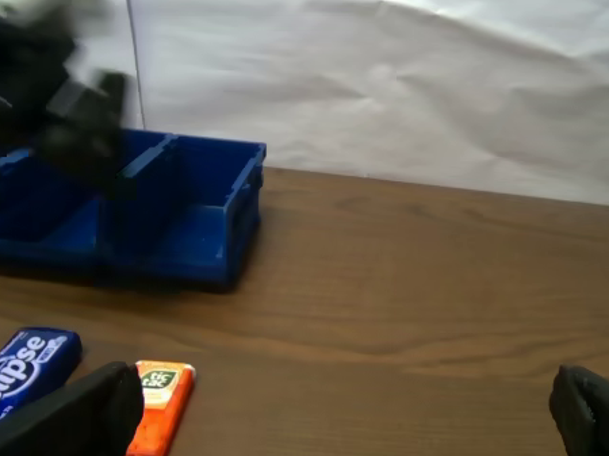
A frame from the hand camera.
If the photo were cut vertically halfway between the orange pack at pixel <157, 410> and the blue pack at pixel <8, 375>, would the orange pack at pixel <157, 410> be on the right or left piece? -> right
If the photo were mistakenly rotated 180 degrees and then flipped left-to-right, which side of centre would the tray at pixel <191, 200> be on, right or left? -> left
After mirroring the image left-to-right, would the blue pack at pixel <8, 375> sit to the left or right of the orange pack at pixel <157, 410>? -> right
